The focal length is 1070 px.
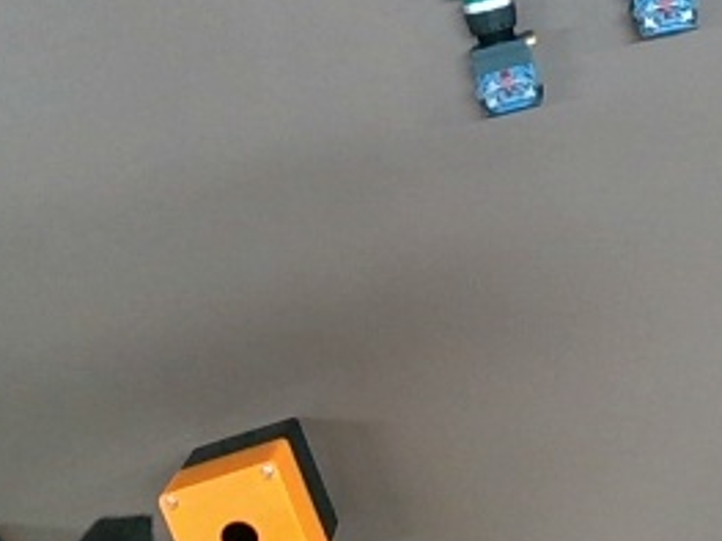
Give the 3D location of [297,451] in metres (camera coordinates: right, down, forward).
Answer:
(-0.036, 0.109, 0.680)

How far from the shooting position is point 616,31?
597 mm

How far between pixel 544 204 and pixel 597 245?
1.60 inches

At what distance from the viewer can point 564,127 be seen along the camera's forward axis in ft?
2.023

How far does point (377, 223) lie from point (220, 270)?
0.330ft

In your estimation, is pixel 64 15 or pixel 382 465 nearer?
pixel 64 15

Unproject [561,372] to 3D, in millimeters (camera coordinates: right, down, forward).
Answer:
(124, 63, 658)

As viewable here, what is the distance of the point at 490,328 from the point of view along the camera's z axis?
658 mm

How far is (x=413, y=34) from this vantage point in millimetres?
616

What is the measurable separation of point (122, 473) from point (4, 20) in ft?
0.947

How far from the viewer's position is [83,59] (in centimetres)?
65.2

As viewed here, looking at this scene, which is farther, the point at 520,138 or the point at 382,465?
the point at 382,465

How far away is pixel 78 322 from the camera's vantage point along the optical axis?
698mm

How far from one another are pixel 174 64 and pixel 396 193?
151 mm

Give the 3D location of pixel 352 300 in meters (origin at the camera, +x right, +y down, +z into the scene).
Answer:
(-0.003, 0.017, 0.666)

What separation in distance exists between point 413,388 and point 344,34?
22.2cm

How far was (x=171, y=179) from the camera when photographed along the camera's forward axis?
66.4 cm

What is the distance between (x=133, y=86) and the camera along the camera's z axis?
0.652m

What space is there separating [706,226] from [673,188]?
0.103 ft

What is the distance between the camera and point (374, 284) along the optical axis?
2.170 feet
